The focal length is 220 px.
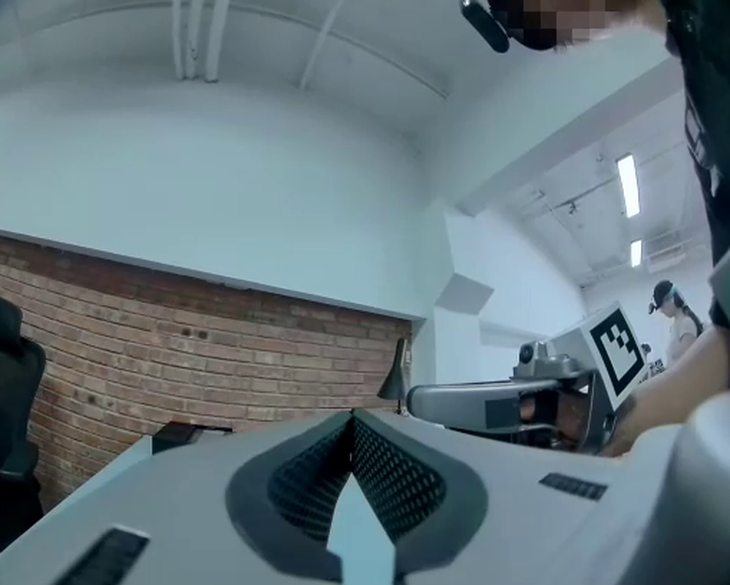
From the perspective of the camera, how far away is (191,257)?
0.674 metres

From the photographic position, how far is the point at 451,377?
1046 millimetres

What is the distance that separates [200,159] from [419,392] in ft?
4.087

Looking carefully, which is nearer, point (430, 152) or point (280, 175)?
point (280, 175)

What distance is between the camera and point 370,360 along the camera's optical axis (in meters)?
1.066

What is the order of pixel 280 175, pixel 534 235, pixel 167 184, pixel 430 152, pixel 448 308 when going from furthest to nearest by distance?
1. pixel 534 235
2. pixel 430 152
3. pixel 448 308
4. pixel 280 175
5. pixel 167 184

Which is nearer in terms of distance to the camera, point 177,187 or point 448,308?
point 177,187

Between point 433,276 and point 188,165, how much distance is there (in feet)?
4.411

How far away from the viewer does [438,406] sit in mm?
137

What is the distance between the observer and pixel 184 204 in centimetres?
69.9

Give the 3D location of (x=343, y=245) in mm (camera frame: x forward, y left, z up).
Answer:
(1030, 102, 226)

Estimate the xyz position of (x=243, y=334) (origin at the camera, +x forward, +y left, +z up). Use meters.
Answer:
(0.812, 0.507, -0.174)

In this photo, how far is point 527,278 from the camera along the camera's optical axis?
2.077 meters

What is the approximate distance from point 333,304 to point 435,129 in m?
1.678

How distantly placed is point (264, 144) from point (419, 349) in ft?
4.597

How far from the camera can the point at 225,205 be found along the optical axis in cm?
79.3

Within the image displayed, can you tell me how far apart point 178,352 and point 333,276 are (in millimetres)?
725

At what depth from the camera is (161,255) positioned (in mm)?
613

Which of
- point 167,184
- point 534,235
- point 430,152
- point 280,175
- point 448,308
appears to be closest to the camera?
point 167,184

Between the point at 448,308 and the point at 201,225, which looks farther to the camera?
the point at 448,308

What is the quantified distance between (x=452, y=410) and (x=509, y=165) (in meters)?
1.360

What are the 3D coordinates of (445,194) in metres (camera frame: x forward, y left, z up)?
(1.358, -0.541, 0.661)

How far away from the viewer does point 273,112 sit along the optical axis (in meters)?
1.073
